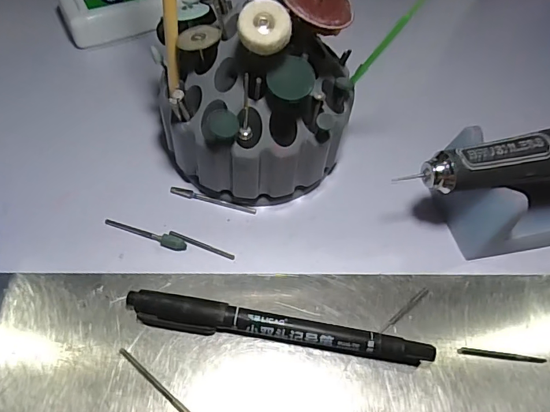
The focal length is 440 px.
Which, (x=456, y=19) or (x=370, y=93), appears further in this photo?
(x=456, y=19)

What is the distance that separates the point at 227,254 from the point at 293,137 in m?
0.068

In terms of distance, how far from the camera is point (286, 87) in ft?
0.635

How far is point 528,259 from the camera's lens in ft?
0.778

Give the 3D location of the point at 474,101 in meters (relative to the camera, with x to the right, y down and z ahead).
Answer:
(0.135, -0.071, 0.310)

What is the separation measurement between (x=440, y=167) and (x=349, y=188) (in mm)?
61

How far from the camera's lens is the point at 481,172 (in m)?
0.208

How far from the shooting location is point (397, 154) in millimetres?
276

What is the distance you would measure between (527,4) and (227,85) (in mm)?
319

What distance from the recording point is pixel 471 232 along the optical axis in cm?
23.1

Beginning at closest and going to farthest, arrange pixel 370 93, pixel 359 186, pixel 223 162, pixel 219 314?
1. pixel 219 314
2. pixel 223 162
3. pixel 359 186
4. pixel 370 93

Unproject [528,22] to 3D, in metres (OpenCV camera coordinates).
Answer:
(0.208, -0.151, 0.379)

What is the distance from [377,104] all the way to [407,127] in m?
0.027

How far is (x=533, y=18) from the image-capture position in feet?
1.246

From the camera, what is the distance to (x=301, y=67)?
7.76 inches

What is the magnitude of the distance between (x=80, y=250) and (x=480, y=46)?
1.111ft

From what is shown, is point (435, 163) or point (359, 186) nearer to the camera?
point (435, 163)

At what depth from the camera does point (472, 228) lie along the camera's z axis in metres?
0.231

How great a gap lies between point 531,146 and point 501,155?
1.5 centimetres

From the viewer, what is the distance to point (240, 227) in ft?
0.777

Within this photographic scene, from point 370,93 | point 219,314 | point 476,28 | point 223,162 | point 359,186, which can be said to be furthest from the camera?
point 476,28

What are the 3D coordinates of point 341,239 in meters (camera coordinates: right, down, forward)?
(0.035, 0.018, 0.238)

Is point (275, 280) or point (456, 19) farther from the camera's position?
point (456, 19)
